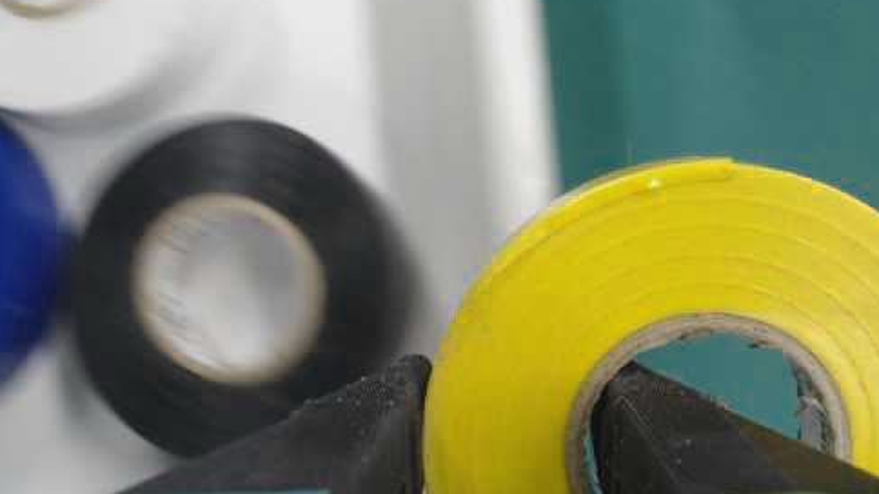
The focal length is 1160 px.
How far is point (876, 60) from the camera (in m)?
0.239
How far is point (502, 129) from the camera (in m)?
0.210
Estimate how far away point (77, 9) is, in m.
0.242
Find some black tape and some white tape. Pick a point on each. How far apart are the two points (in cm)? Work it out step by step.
Black tape: pixel (184, 411), depth ≈ 23.5 cm
White tape: pixel (59, 17), depth ≈ 24.3 cm
Difference in the image plane ≈ 8.7 cm
Depth difference = 24.3 - 23.5 = 0.8 cm
Straight-line distance = √(difference in the image plane² + depth difference²) = √(8.7² + 0.8²) = 8.7 cm
